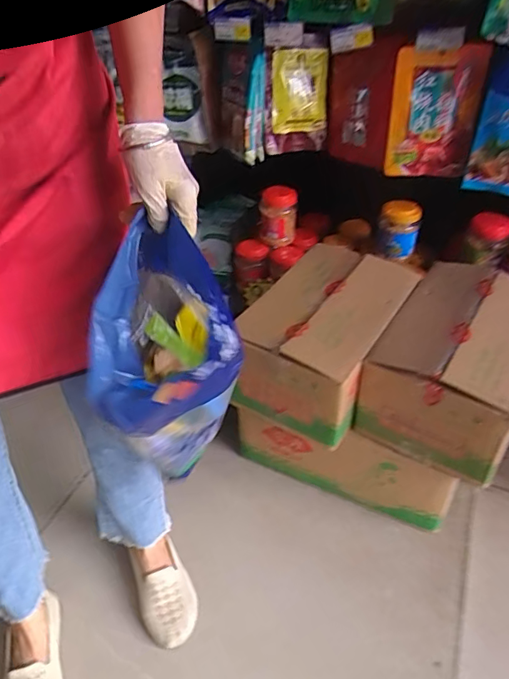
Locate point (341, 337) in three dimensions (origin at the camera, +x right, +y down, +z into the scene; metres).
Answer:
(0.151, -0.003, 0.870)

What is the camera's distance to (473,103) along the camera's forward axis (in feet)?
3.161

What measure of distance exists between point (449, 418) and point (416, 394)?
0.064 m

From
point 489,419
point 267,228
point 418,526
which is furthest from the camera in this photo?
point 267,228

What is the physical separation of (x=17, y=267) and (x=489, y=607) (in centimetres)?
96.9

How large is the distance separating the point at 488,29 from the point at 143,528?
40.03 inches

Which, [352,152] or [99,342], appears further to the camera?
[352,152]

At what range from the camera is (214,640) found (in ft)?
2.804

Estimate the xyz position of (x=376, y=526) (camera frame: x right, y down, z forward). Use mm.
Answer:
(250, 385, 1021)

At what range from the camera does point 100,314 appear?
19.26 inches

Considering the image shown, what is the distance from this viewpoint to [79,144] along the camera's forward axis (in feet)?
1.692

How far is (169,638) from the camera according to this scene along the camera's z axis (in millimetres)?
844

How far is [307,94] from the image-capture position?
111.3 cm

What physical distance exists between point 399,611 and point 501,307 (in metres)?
0.599

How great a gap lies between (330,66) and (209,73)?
274 millimetres

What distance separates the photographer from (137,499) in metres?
0.822

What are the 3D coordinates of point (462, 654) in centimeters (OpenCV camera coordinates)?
(35.3, 53.4, 84.4)

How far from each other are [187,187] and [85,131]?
127 millimetres

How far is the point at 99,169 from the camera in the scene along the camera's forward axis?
1.785 feet

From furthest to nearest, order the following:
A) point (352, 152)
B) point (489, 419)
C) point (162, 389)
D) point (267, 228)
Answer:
point (267, 228) > point (352, 152) > point (489, 419) > point (162, 389)

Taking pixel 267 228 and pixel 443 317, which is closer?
pixel 443 317

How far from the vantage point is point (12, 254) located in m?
0.549

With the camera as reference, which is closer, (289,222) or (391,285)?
(391,285)
